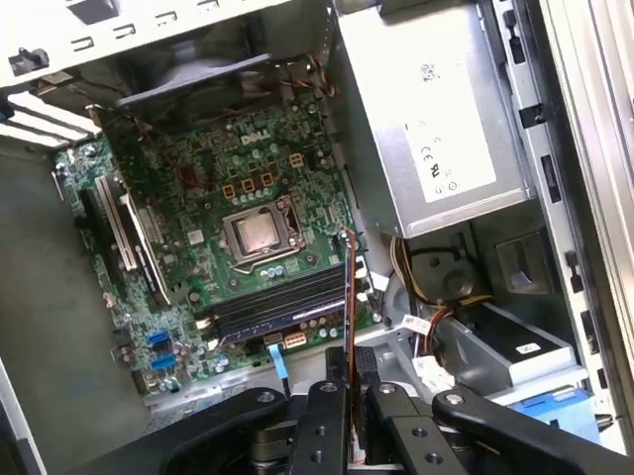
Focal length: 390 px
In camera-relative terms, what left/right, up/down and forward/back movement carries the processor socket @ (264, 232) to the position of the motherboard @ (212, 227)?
Left 4.9 centimetres, up 0.5 centimetres and forward 0.3 centimetres
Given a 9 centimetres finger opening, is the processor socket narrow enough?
Yes
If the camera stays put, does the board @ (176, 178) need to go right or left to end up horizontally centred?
Right
